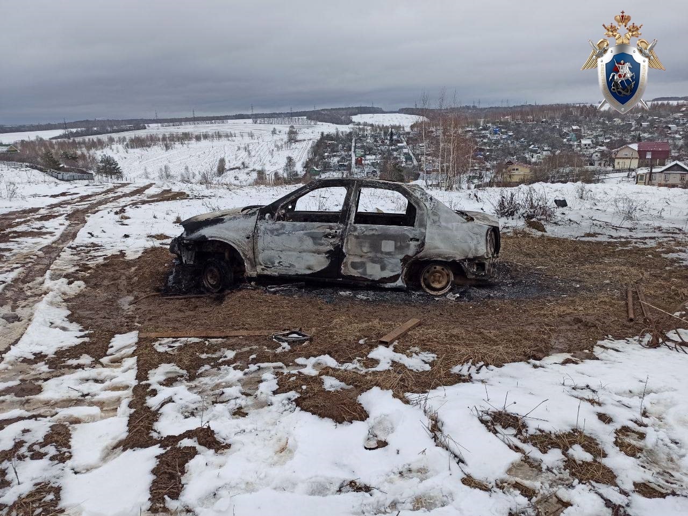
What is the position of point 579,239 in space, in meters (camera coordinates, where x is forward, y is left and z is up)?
(9.15, -5.31, 0.41)

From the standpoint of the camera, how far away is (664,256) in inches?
294

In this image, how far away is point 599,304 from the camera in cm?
526

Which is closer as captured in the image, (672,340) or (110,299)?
(672,340)

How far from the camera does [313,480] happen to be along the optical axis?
243 cm

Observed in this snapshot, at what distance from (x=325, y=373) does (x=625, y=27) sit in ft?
34.6

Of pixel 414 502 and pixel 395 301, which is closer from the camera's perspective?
pixel 414 502

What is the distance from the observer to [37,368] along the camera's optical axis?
12.5ft

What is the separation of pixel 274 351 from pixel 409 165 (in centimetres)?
5016

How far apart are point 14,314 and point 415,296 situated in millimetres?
5056

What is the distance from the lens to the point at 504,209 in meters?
11.6

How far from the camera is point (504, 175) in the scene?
3067 centimetres

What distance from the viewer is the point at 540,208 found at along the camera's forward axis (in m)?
10.9

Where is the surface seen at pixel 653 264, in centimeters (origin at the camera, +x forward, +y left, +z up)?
(703, -536, -11)

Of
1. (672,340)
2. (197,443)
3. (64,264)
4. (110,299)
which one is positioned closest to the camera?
(197,443)

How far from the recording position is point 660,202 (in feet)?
42.8

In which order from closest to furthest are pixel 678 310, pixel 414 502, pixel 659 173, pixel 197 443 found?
pixel 414 502 < pixel 197 443 < pixel 678 310 < pixel 659 173

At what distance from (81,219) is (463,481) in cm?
1205

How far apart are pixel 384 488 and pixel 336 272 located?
3.44 meters

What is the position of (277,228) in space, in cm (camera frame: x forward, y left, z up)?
(563, 92, 41)

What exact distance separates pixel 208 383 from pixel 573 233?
30.4 feet

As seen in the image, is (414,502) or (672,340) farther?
(672,340)

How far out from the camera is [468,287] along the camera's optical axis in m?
6.04
